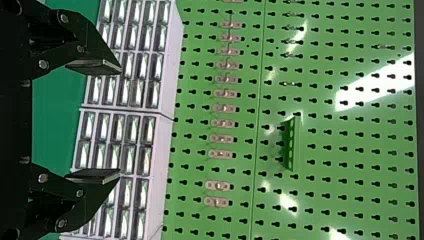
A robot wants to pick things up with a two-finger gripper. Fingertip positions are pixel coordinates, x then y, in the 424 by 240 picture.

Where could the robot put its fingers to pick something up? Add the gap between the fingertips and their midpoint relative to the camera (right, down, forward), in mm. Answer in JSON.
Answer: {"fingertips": [[282, 144], [304, 143]], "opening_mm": 64, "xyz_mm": [243, 66, 650]}

